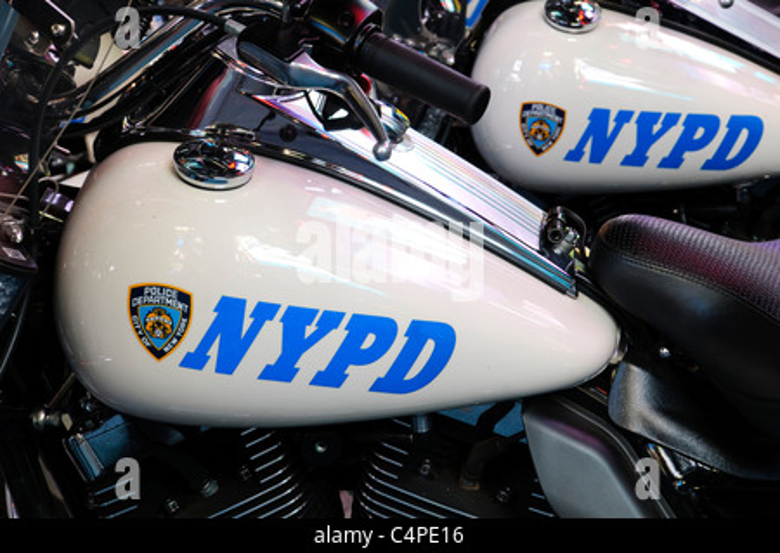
Q: i need the depth for the chrome trim strip at (451, 191)
In cm, please. Reply in plain English.
A: Approximately 149 cm.
Q: Is it the black rubber grip or the surface at (505, 455) that's farther from the camera? Reply in plain English.
A: The surface at (505, 455) is further away.
Q: In three-dimensional space, how far apart are the surface at (607, 318) and the black rubber grip at (422, 77)? In cm, please. Reply in plain English.
A: I'd say 38 cm.
Q: Give the depth of the chrome fuel cap at (214, 165) relative to the camera. In cm, please. Reply in plain English.
A: Somewhere near 137 cm.
Q: depth of the white motorcycle fuel tank at (297, 304)
In cm, please. Reply in plain English.
A: The white motorcycle fuel tank at (297, 304) sits about 137 cm away.
